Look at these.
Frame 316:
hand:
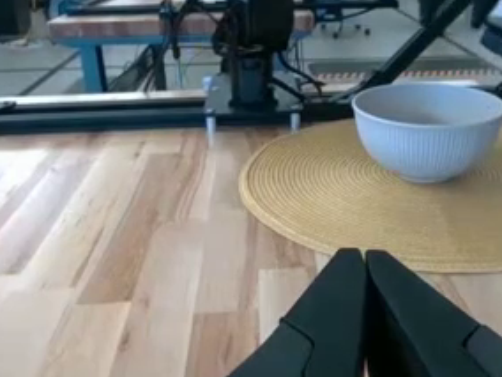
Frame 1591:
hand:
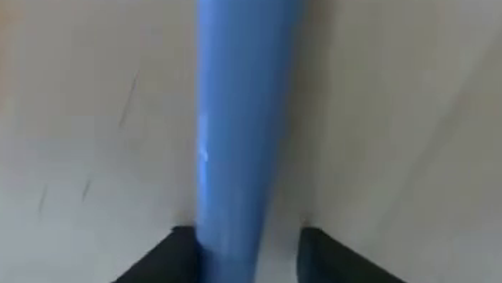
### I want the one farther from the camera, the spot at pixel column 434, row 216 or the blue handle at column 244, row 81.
spot at pixel column 434, row 216

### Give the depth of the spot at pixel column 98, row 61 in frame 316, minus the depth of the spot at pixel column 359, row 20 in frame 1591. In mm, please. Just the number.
1665

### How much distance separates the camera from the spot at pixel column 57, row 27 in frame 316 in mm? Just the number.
1650

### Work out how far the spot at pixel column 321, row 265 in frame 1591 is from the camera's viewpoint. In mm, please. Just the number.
87

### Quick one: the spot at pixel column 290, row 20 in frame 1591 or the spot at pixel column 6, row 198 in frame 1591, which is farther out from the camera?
spot at pixel column 6, row 198 in frame 1591

